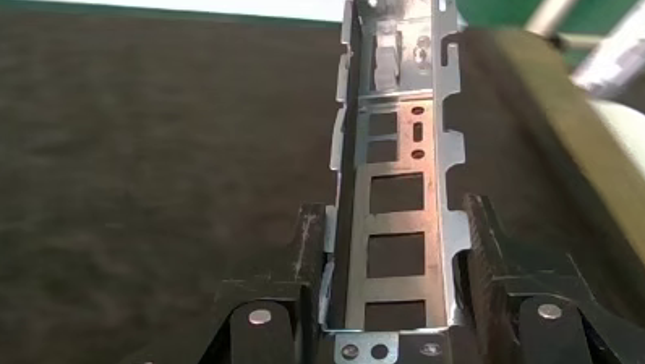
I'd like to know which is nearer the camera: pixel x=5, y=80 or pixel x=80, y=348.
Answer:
pixel x=80, y=348
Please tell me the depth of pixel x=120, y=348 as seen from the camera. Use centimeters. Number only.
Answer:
20.6
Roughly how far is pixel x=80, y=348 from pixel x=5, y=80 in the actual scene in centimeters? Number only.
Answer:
10.8
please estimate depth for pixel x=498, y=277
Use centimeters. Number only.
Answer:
12.9
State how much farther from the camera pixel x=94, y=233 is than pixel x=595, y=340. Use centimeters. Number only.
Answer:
11.4
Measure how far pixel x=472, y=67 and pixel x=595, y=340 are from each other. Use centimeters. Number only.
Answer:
27.0
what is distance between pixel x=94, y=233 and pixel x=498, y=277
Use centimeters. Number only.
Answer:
14.5
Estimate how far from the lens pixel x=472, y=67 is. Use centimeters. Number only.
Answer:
36.8
